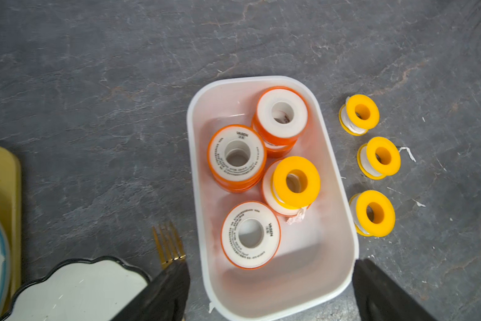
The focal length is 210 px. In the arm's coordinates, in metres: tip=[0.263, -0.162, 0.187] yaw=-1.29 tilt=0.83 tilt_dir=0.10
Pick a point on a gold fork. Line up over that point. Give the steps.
Gold fork: pixel (170, 252)
Going straight down, the gripper lands at: (244, 245)
Gap right in the picture ~ -0.084 m
Gap up in the picture ~ -0.008 m
Picture right, in the arm's axes = (cos(yaw), sin(yaw)) = (cos(-1.29), sin(-1.29)) = (0.277, -0.961)
Picture up, in the arm's axes = (-sin(yaw), cos(yaw)) = (0.961, 0.277)
Move = gap right * picture right + gap up * picture up = -0.084 * (0.277, -0.961) + (-0.008) * (0.961, 0.277) = (-0.031, 0.079) m
Goal = tip + move = (0.263, -0.162) + (-0.031, 0.079) = (0.232, -0.083) m
Distance to move = sqrt((-0.031)**2 + 0.079**2) = 0.085 m
Lined up already (within 0.02 m)? 0.085 >= 0.02, so no
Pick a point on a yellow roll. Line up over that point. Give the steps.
Yellow roll: pixel (295, 173)
Going straight down, the gripper lands at: (244, 245)
Gap right in the picture ~ 0.059 m
Gap up in the picture ~ 0.079 m
Picture right, in the arm's axes = (cos(yaw), sin(yaw)) = (cos(-1.29), sin(-1.29)) = (0.277, -0.961)
Picture up, in the arm's axes = (-sin(yaw), cos(yaw)) = (0.961, 0.277)
Move = gap right * picture right + gap up * picture up = 0.059 * (0.277, -0.961) + 0.079 * (0.961, 0.277) = (0.092, -0.035) m
Goal = tip + move = (0.263, -0.162) + (0.092, -0.035) = (0.355, -0.197) m
Distance to move = sqrt(0.092**2 + (-0.035)**2) = 0.098 m
Lined up already (within 0.02 m)? 0.098 >= 0.02, so no
